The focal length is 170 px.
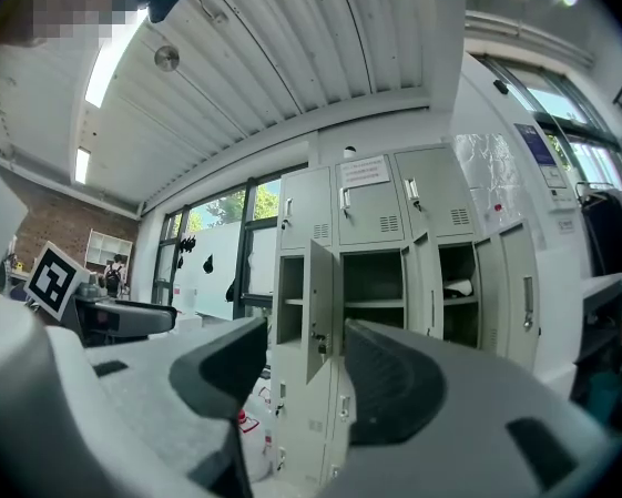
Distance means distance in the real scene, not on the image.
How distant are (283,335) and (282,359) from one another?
0.379 feet

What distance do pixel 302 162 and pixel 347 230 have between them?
4.721 ft

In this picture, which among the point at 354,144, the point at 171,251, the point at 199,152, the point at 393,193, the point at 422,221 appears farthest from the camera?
the point at 171,251

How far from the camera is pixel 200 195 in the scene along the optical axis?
2.38 meters

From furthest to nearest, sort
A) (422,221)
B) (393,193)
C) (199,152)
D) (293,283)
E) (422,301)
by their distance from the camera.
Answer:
(199,152) > (293,283) > (393,193) > (422,221) > (422,301)

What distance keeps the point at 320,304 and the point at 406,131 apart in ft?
4.94

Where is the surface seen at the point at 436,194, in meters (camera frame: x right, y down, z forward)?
(0.517, -0.218, 0.583)

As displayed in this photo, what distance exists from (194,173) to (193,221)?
2.860 ft

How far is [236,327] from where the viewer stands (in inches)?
3.07

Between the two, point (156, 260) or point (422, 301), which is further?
point (156, 260)

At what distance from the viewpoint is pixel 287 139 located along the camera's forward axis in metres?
1.57

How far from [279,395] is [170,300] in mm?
2786

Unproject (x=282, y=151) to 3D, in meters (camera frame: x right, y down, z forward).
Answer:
(-0.302, -1.033, 1.604)

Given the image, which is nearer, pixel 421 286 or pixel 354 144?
pixel 421 286

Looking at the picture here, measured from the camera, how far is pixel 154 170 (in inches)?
76.12

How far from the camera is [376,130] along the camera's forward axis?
1227mm

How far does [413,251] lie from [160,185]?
384.4 centimetres

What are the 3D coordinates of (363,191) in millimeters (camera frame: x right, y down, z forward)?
(234, -256, 709)

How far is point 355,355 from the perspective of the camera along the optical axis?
0.286 feet

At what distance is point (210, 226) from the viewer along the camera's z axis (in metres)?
2.31

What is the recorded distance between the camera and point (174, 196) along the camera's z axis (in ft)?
7.88

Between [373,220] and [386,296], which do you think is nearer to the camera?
[373,220]

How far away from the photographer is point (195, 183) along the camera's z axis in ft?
7.05
